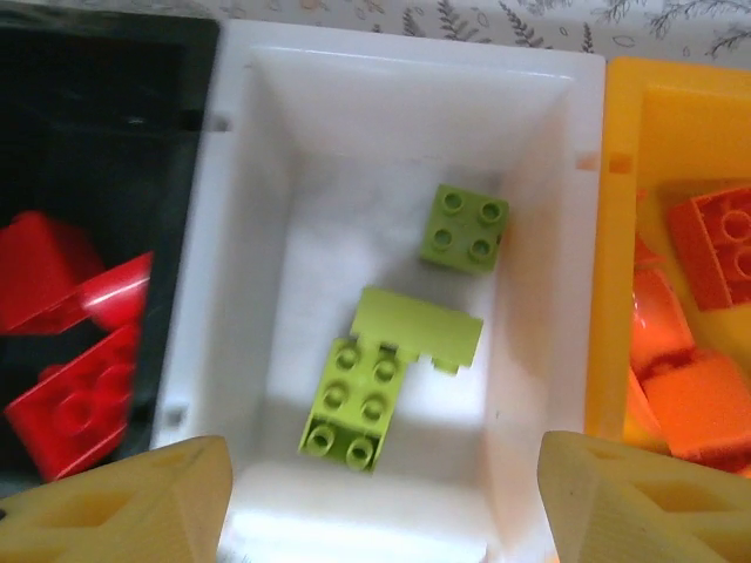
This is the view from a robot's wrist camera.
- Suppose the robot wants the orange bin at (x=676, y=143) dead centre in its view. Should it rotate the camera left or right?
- Right.
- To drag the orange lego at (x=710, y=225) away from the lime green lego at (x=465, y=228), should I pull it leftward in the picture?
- No.
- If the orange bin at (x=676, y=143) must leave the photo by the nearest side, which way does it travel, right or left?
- Right.
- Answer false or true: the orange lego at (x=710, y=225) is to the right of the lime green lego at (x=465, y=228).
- True.
